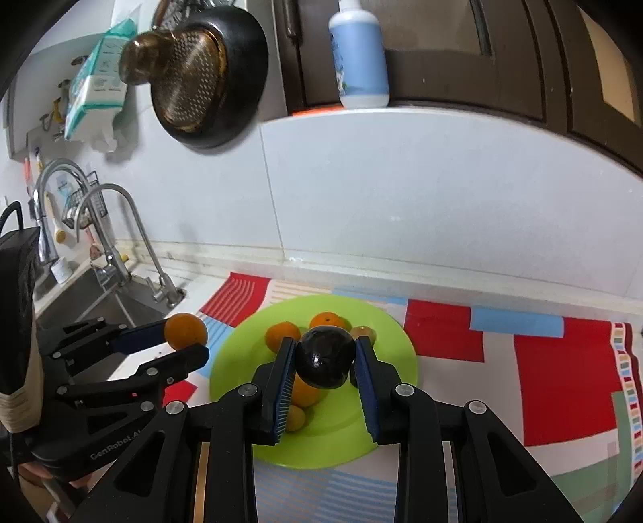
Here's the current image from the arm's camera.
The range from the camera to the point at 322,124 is 23.6 cm.
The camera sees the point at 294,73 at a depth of 25.6 cm.
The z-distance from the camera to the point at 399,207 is 26.3 cm.
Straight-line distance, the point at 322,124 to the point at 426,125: 11.1 cm.
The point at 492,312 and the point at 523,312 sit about 5.1 cm from each other.
